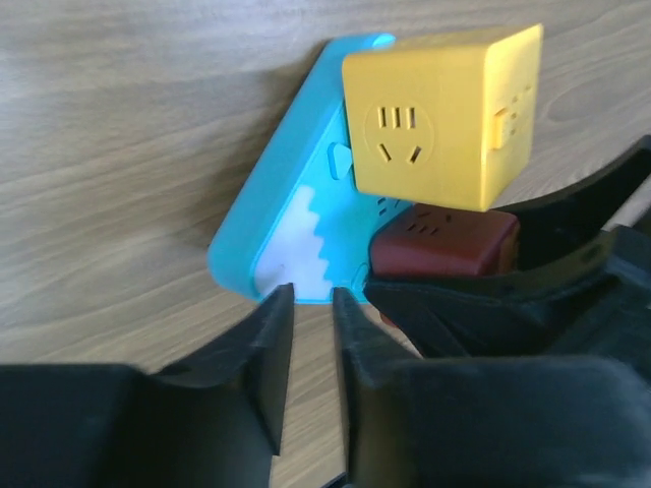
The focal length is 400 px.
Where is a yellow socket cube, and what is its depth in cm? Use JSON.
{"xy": [441, 104], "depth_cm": 13.2}
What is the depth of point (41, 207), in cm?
16.1
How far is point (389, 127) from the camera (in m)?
0.15
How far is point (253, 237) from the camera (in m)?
0.16
